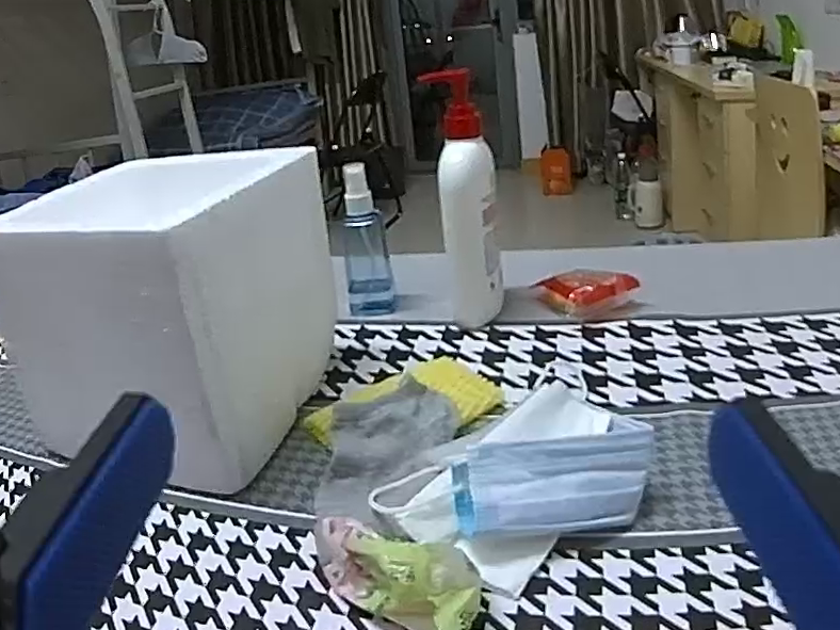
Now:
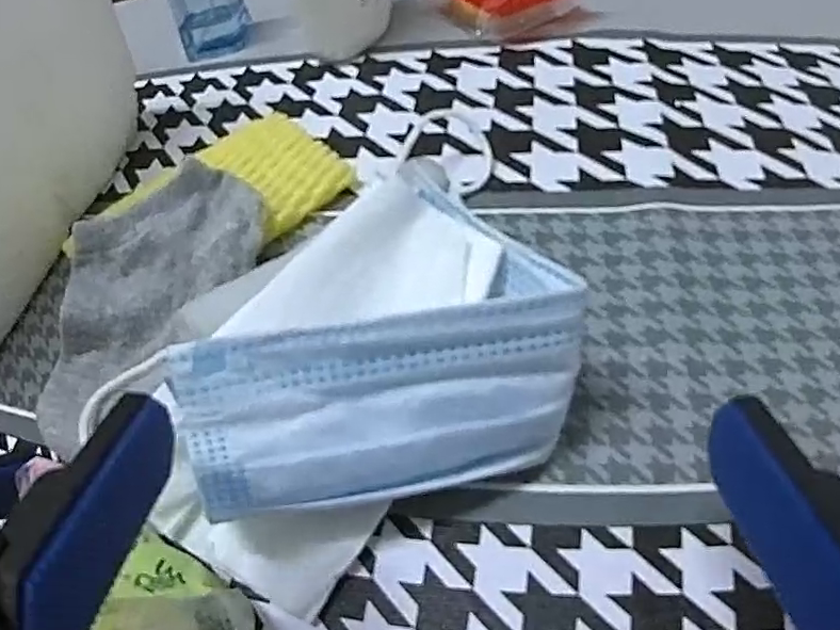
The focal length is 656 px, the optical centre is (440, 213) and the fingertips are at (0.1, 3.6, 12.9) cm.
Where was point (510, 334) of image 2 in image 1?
[622, 448]
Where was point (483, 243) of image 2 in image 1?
[599, 415]
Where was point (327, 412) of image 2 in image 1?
[536, 482]
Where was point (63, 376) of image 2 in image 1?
[331, 490]
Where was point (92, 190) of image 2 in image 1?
[309, 390]
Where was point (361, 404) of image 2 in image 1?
[552, 480]
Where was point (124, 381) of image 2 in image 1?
[387, 489]
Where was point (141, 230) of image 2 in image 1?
[384, 411]
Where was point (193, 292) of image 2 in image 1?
[421, 447]
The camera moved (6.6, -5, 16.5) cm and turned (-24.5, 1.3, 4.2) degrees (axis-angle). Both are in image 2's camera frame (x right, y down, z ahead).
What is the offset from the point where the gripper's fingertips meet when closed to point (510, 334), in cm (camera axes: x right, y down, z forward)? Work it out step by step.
In image 1: (622, 448)
Lens distortion: too large to triangulate
Estimated depth ≈ 14.1 cm
Right of the camera = (x - centre x) * depth / focal length = (510 - 440) * 14.1 / 656 = 1.5 cm
Down from the camera = (y - centre y) * depth / focal length = (334 - 213) * 14.1 / 656 = 2.6 cm
From the fingertips = (right, down, depth) - fingertips = (1.5, 2.6, 14.1) - (0.1, 3.6, 12.9) = (1.4, -1.0, 1.2) cm
Between the fingers? maybe
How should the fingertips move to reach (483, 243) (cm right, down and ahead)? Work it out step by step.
In image 1: (599, 415)
Lens distortion: too large to triangulate
Estimated depth ≈ 16.2 cm
Right of the camera = (x - centre x) * depth / focal length = (483 - 440) * 16.2 / 656 = 1.1 cm
Down from the camera = (y - centre y) * depth / focal length = (243 - 213) * 16.2 / 656 = 0.7 cm
From the fingertips = (right, down, depth) - fingertips = (1.1, 0.7, 16.2) - (0.1, 3.6, 12.9) = (1.0, -2.9, 3.3) cm
Between the fingers? no
